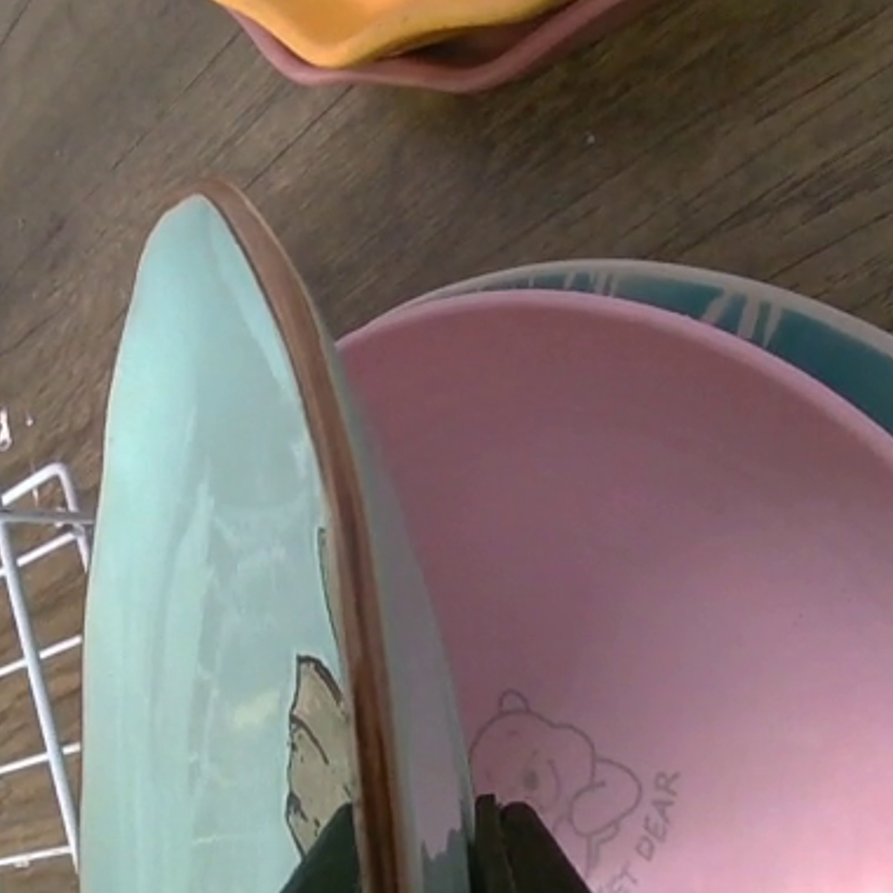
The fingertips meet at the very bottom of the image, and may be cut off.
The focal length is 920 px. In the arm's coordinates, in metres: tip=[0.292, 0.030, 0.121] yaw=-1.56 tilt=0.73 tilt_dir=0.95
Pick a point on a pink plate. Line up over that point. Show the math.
Pink plate: at (776, 692)
Where the gripper would land: (730, 697)
Gap right in the picture ≈ 0.008 m
Gap up in the picture ≈ 0.003 m
Picture right, in the arm's axes = (cos(yaw), sin(yaw)) = (cos(-1.56), sin(-1.56)) = (0.011, -1.000)
Picture up, in the arm's axes = (-sin(yaw), cos(yaw)) = (1.000, 0.011)
Move = gap right × picture right + gap up × picture up = 0.008 × (0.011, -1.000) + 0.003 × (1.000, 0.011) = (0.003, -0.008) m
Goal = tip + move = (0.292, 0.030) + (0.003, -0.008) = (0.295, 0.022) m
Length of the move = √(0.003² + (-0.008)²) = 0.009 m
Lined up to begin with (within 0.02 m)? 0.009 < 0.02, so yes
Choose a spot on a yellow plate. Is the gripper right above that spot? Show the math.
Yellow plate: at (341, 15)
Where the gripper would land: (730, 697)
Gap right in the picture ≈ -0.075 m
Gap up in the picture ≈ 0.139 m
Picture right, in the arm's axes = (cos(yaw), sin(yaw)) = (cos(-1.56), sin(-1.56)) = (0.011, -1.000)
Picture up, in the arm's axes = (-sin(yaw), cos(yaw)) = (1.000, 0.011)
Move = gap right × picture right + gap up × picture up = -0.075 × (0.011, -1.000) + 0.139 × (1.000, 0.011) = (0.138, 0.077) m
Goal = tip + move = (0.292, 0.030) + (0.138, 0.077) = (0.430, 0.107) m
Length of the move = √(0.138² + 0.077²) = 0.158 m
Lined up (within 0.02 m)? 0.158 ≥ 0.02, so no
